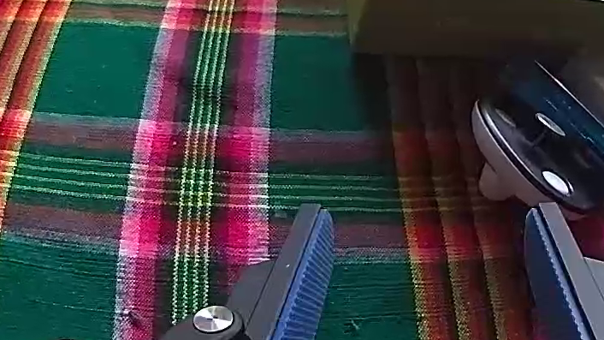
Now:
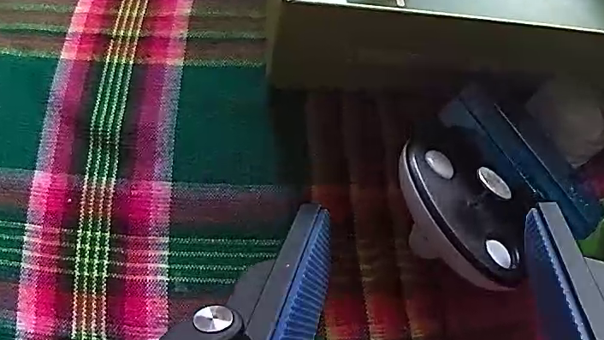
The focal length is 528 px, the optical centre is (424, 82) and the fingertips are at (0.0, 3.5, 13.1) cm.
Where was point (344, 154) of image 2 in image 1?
[420, 107]
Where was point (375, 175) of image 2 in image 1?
[447, 124]
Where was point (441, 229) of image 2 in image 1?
[511, 161]
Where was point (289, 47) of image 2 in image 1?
[375, 16]
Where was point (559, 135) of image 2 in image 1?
[595, 97]
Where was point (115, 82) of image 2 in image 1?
[214, 47]
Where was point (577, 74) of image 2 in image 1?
out of view
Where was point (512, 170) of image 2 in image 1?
[562, 118]
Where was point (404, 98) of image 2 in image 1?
[471, 62]
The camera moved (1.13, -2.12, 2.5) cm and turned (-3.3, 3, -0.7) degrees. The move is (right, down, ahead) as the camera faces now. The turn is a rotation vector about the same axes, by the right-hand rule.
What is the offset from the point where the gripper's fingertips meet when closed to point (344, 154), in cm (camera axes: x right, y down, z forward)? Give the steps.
Same point in image 1: (420, 107)
Lens distortion: small
Corrected for the turn = (420, 107) rotated by (3.3, -3, 0.7) degrees = (392, 76)
Parallax in y = 76 - 154 = -78 px
Pixels from centre = 76 - 82 = -6 px
Depth = (focal length * move down - pixels from centre * move ahead) / parallax = (528 * (-2.12) - (-6) * 2.5) / (-78) = (-1119.36 - (-15)) / (-78) = -1104.36 / (-78) = 14.2 cm
Right of the camera = (x - centre x) * depth / focal length = (344 - 424) * 14.2 / 528 = -2.2 cm
Down from the camera = (y - centre y) * depth / focal length = (154 - 82) * 14.2 / 528 = 1.9 cm
Offset = (right, down, depth) - fingertips = (-2.2, 1.9, 14.2) - (0.0, 3.5, 13.1) = (-2.2, -1.6, 1.1) cm
If I closed now, would that point be between the fingertips? maybe
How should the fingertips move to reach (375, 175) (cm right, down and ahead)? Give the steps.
Same point in image 1: (447, 124)
Lens distortion: small
Corrected for the turn = (447, 124) rotated by (3.3, -3, 0.7) degrees = (419, 94)
Parallax in y = 94 - 175 = -81 px
Pixels from centre = 94 - 82 = 12 px
Depth = (focal length * move down - pixels from centre * move ahead) / parallax = (528 * (-2.12) - 12 * 2.5) / (-81) = (-1119.36 - 30) / (-81) = -1149.36 / (-81) = 14.2 cm
Right of the camera = (x - centre x) * depth / focal length = (375 - 424) * 14.2 / 528 = -1.3 cm
Down from the camera = (y - centre y) * depth / focal length = (175 - 82) * 14.2 / 528 = 2.5 cm
Offset = (right, down, depth) - fingertips = (-1.3, 2.5, 14.2) - (0.0, 3.5, 13.1) = (-1.3, -1.0, 1.1) cm
If I closed now, would that point be between the fingertips? maybe
